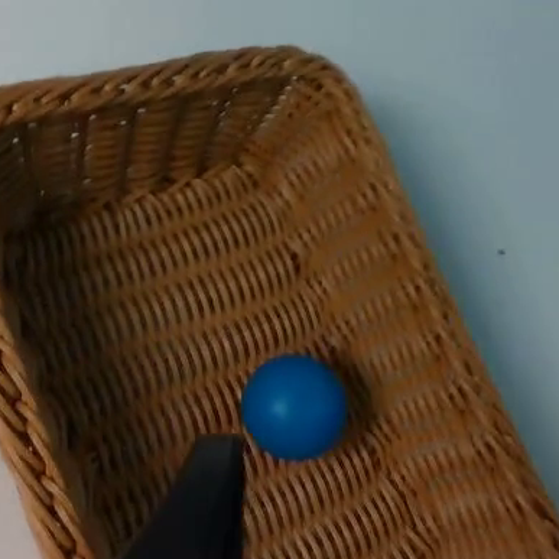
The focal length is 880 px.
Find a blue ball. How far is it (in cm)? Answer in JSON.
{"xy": [295, 406], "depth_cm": 36.3}
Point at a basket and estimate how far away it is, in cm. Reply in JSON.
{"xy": [146, 231], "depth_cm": 40.3}
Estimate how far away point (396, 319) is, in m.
0.404
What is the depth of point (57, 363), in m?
0.366
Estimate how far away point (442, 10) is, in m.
0.552
